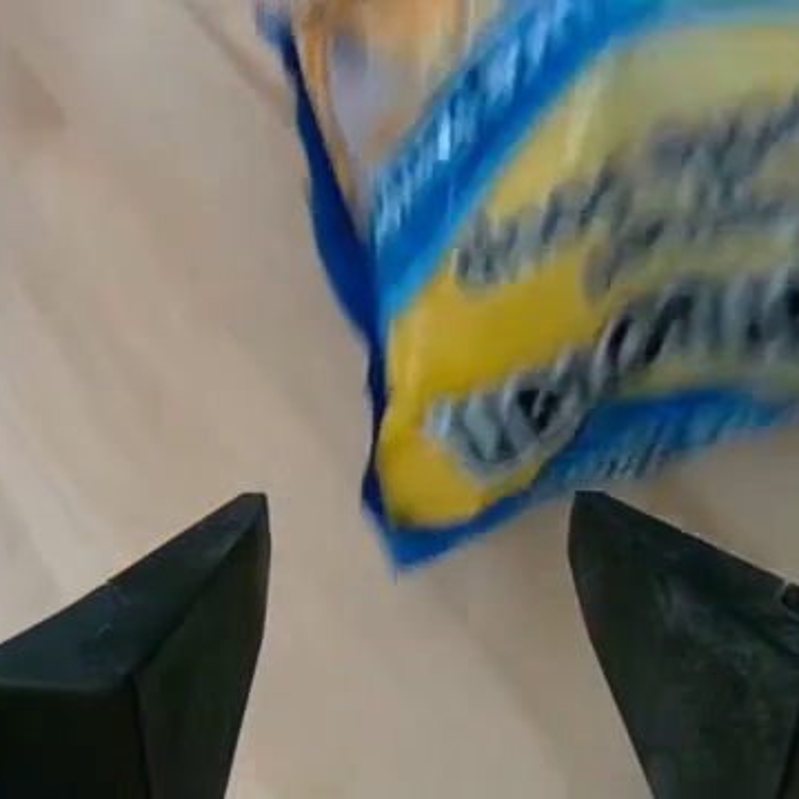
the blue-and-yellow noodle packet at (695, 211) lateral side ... Right
